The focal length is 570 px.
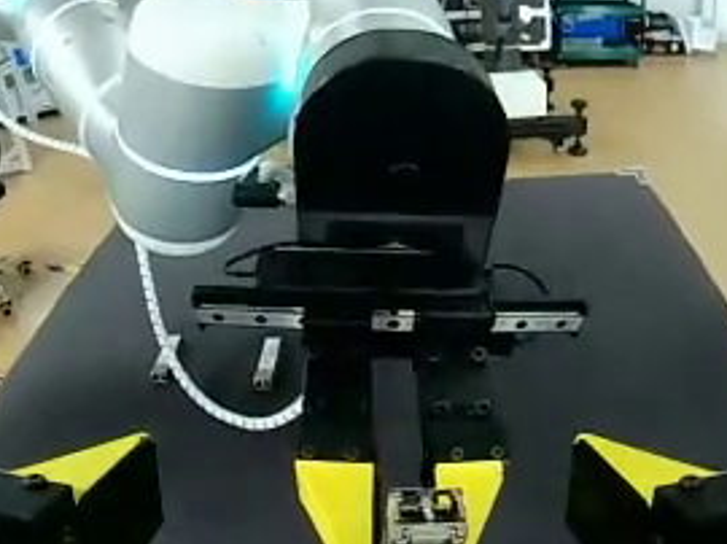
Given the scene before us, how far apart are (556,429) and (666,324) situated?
0.149 metres

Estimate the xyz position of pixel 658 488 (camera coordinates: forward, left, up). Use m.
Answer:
(0.077, -0.046, -0.035)

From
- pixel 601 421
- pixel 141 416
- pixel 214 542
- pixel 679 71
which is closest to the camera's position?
pixel 214 542

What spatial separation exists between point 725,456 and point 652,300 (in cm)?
17.4

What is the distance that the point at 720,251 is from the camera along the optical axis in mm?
1602

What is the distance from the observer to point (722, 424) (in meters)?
0.337

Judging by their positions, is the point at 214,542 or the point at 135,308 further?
the point at 135,308

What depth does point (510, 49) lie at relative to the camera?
200.6cm

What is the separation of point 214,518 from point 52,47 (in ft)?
1.234

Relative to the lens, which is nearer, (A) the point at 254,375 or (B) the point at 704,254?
(A) the point at 254,375

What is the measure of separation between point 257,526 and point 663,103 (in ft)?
9.981

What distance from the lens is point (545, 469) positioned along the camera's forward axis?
0.344m

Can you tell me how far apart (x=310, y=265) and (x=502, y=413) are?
0.253 metres

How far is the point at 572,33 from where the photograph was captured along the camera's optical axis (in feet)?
10.556

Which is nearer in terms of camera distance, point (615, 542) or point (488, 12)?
point (615, 542)

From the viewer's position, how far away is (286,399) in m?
0.428

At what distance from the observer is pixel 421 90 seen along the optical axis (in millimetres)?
165

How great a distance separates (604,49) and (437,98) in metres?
3.641

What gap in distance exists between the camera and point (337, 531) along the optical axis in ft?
0.487

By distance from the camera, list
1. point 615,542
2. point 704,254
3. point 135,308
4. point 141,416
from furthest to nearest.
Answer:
point 704,254
point 135,308
point 141,416
point 615,542

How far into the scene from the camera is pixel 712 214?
178.0cm

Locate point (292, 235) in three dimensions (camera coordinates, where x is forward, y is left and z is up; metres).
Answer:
(0.620, 0.078, 0.040)

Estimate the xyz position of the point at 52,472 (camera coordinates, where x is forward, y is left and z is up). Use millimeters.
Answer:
(82, 53, -35)
